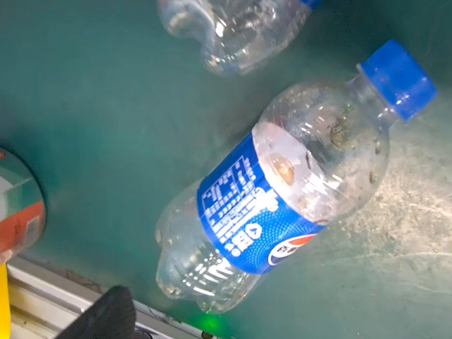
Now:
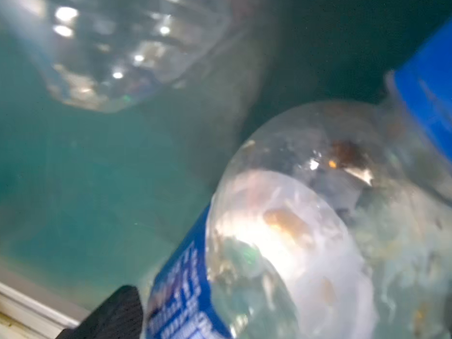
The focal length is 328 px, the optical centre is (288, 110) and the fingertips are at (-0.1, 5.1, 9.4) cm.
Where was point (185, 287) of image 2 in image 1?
[241, 180]
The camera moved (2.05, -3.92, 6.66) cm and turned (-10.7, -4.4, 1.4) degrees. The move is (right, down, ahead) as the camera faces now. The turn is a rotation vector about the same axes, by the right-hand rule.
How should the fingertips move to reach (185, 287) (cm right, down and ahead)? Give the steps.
Match in image 1: (241, 180)
Lens distortion: small
Without the rotation = (241, 180) rotated by (10.7, 4.4, -1.4) degrees = (268, 118)
Parallax in y = 118 - 287 = -169 px
Pixels from centre = 118 - 110 = 8 px
Depth = (focal length · move down - pixels from centre · move ahead) / parallax = (328 · (-3.92) - 8 · 6.66) / (-169) = (-1285.76 - 53.28) / (-169) = -1339.04 / (-169) = 7.9 cm
Right of the camera ≈ -2.5 cm
Down from the camera ≈ 4.0 cm
Offset = (right, down, depth) - fingertips = (-2.5, 4.0, 7.9) - (-0.1, 5.1, 9.4) = (-2.4, -1.1, -1.5) cm
Between the fingers? maybe
